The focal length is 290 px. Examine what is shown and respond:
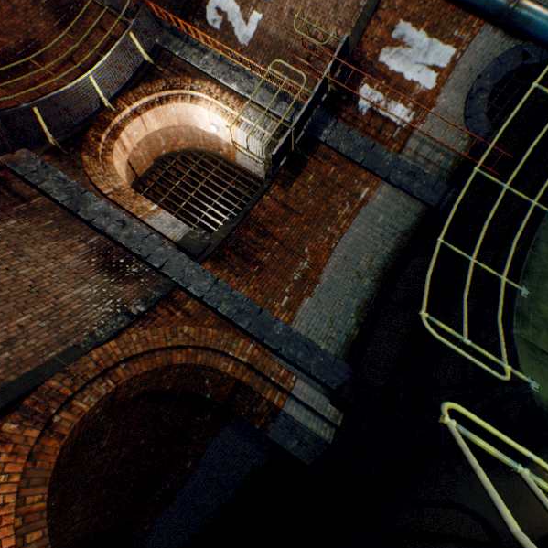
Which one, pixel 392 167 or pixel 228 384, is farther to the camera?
pixel 392 167

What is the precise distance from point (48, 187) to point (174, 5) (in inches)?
257

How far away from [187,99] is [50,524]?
12381mm

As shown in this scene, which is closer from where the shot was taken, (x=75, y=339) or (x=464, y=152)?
(x=75, y=339)

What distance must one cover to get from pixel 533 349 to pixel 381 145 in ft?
20.6

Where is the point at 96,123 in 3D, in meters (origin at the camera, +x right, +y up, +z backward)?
(-4.85, 4.14, -8.05)

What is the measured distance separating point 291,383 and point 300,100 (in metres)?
6.99

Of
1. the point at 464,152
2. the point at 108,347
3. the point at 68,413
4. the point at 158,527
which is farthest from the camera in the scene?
the point at 158,527

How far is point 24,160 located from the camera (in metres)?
6.96

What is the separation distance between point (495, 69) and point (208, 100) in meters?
7.32

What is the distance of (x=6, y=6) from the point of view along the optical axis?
8091mm

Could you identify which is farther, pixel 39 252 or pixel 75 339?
pixel 39 252

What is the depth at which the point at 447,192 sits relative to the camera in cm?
750

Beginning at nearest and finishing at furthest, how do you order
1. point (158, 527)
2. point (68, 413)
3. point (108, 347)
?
point (68, 413) < point (108, 347) < point (158, 527)

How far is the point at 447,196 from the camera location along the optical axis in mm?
7508

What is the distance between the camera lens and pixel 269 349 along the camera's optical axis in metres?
6.12

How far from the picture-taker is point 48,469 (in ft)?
11.6

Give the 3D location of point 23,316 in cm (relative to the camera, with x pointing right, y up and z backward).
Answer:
(-407, -68, -485)

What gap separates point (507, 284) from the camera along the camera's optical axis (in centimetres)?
411

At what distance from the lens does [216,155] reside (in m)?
11.3

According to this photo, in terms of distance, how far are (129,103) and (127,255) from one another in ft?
16.1

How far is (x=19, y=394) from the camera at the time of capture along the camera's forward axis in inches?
154

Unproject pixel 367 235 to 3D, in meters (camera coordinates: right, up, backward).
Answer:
(2.52, 1.03, -7.80)
